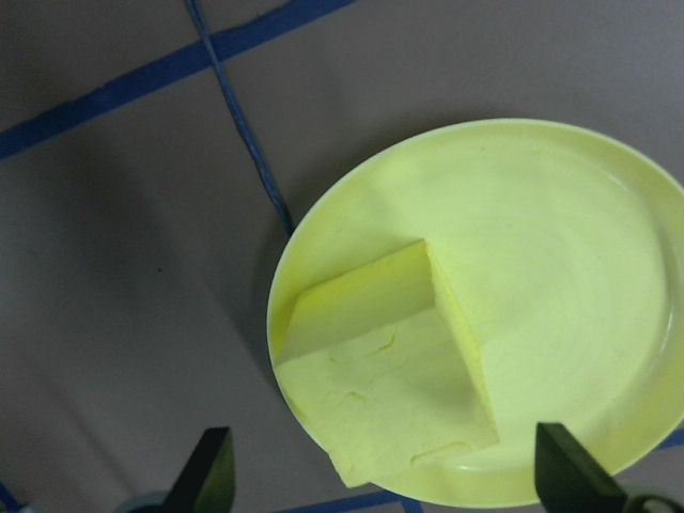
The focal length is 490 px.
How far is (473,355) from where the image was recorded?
21.1 centimetres

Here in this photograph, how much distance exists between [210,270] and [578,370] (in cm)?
18.8

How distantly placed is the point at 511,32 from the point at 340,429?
0.544ft

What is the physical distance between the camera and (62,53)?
0.690 feet

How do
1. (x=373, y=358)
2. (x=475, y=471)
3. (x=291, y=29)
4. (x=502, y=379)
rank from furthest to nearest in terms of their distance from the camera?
(x=475, y=471), (x=502, y=379), (x=291, y=29), (x=373, y=358)

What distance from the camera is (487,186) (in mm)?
211

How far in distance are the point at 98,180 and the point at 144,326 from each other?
8.0 cm

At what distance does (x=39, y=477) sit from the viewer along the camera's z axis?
12.41 inches

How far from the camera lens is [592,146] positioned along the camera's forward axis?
0.195 m

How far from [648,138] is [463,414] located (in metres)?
0.135

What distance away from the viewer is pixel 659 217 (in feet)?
0.676

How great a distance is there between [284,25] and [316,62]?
0.74 inches

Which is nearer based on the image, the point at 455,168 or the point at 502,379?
the point at 455,168

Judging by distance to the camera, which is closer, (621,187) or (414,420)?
(414,420)

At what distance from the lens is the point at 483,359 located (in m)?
0.245

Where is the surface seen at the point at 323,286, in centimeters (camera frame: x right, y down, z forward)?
(-1.1, 1.4, 22.6)

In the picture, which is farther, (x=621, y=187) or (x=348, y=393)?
(x=621, y=187)

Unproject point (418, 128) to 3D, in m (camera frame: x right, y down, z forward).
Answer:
(0.030, -0.054, 0.208)

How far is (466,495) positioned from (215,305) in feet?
0.549

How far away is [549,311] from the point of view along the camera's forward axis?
0.231 m

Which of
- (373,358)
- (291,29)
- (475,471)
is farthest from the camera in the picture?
(475,471)

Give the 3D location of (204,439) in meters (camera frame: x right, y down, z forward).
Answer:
(-0.039, 0.051, 0.136)

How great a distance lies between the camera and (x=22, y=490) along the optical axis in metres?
0.322
